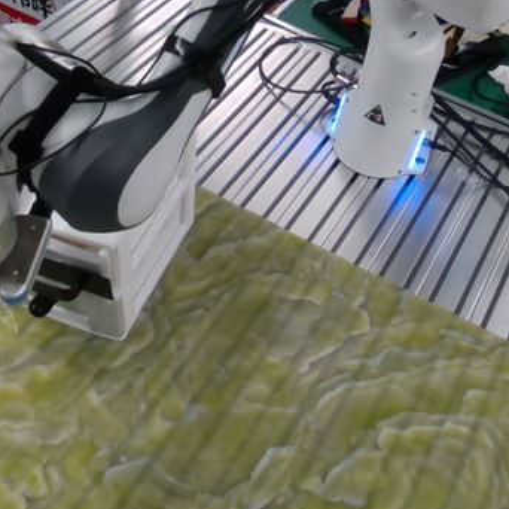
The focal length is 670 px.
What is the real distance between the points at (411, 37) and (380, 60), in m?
0.05
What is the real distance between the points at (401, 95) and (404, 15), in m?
0.12
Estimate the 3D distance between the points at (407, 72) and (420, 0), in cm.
10.9
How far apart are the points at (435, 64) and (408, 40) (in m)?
0.06
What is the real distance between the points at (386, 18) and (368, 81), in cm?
10.7
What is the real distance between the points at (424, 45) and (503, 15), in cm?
13.3
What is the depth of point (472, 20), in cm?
85.0
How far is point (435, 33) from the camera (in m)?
0.97
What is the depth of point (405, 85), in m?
0.99
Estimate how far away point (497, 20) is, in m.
0.85
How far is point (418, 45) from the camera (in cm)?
95.1
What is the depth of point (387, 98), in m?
1.01
